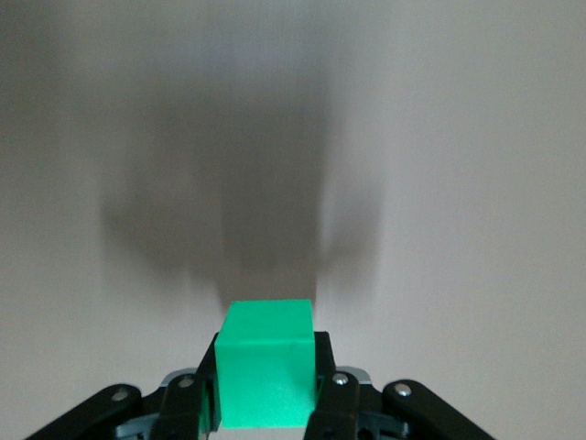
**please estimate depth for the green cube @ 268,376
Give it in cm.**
Around 11.9 centimeters.

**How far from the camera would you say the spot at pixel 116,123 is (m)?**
Around 0.164 meters.

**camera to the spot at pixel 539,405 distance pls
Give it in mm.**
Around 200 millimeters.

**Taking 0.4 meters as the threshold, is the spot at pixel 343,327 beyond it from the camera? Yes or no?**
No.

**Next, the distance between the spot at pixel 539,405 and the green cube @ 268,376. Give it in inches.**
Around 7.0 inches.

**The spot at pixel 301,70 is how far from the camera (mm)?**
Around 165 millimeters.

